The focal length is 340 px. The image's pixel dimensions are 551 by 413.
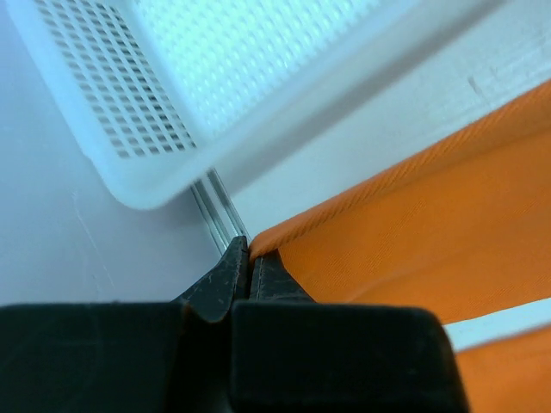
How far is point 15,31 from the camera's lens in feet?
0.83

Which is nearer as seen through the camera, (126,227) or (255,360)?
(255,360)

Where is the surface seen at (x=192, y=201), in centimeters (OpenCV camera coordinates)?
(-8.0, -0.8, 35.3)

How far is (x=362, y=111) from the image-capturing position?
10.45 inches

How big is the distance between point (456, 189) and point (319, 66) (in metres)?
0.09

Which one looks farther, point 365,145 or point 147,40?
point 147,40

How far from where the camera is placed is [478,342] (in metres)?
0.25

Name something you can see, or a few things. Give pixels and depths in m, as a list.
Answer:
- orange hem [413, 224]: 0.162 m

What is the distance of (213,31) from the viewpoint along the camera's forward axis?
0.30 meters

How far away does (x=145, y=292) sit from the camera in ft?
0.85

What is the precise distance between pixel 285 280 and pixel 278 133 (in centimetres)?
21.7

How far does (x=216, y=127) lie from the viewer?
0.31 meters

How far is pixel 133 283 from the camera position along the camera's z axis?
0.833 feet

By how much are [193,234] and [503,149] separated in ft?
0.87

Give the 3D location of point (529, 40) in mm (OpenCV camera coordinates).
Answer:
(170, -110, 219)

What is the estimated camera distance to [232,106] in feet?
1.00

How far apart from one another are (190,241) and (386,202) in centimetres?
22.0

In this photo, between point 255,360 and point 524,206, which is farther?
point 524,206
